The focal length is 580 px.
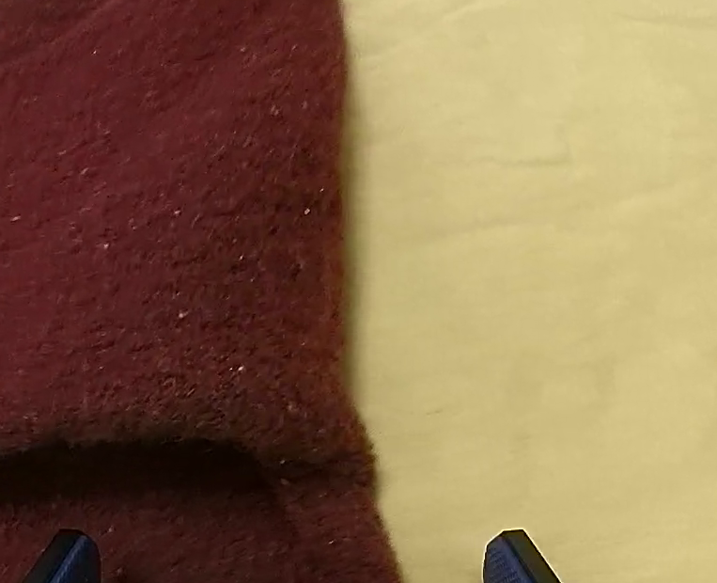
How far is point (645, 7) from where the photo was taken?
8.56 inches

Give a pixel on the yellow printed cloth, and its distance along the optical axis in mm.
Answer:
[638,263], 165 mm

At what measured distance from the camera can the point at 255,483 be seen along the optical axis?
12.9 centimetres

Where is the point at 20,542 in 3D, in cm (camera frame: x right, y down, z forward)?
(-8.6, 6.2, 11.9)

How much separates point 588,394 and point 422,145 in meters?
0.088

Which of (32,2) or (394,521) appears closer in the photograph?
(394,521)

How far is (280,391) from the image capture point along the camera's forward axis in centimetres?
13.0

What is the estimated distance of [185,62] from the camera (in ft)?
0.518

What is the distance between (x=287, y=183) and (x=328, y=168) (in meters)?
0.013

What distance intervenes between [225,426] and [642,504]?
0.112 metres

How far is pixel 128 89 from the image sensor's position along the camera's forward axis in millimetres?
158

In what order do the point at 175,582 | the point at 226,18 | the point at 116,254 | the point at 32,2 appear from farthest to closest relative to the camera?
the point at 32,2 → the point at 226,18 → the point at 116,254 → the point at 175,582

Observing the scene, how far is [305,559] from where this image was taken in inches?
4.83

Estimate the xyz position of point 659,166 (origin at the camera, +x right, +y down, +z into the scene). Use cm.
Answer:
(10.4, -4.6, 18.0)

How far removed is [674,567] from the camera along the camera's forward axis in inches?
5.14

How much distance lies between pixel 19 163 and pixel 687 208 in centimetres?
21.5

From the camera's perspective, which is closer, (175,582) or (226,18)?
(175,582)

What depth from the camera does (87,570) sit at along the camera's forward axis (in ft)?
0.320
